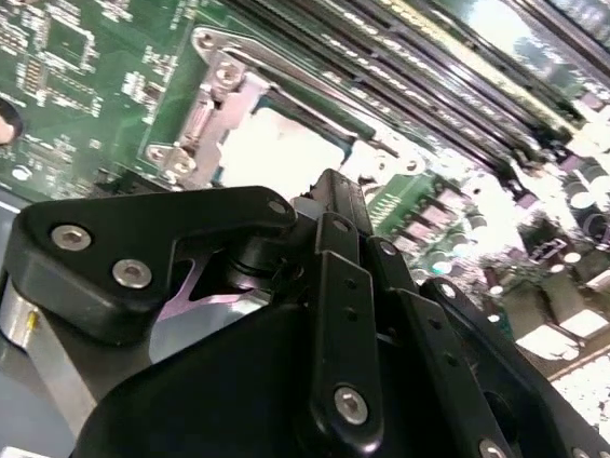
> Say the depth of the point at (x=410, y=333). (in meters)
0.091 m or so.
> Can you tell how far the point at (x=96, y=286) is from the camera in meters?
The camera is 0.069 m from the point at (x=96, y=286).
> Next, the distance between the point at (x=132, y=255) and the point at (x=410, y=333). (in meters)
Around 0.058 m.
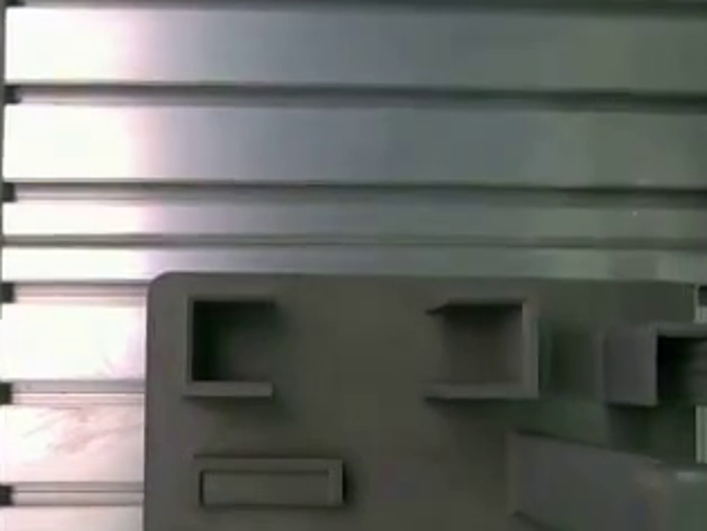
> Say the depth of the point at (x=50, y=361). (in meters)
0.339 m or so.
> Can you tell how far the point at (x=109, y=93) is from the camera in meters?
The camera is 0.355 m from the point at (x=109, y=93).
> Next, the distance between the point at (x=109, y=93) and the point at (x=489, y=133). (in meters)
Around 0.154 m.
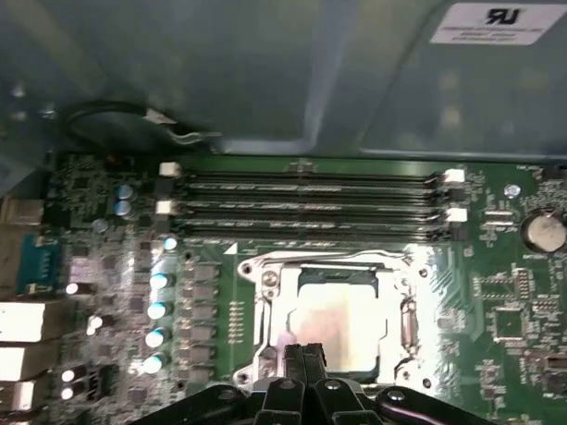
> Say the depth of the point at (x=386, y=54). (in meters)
0.117 m or so.
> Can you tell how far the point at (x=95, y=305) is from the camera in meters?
The camera is 0.195 m from the point at (x=95, y=305).
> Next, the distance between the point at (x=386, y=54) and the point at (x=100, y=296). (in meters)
Around 0.181 m.
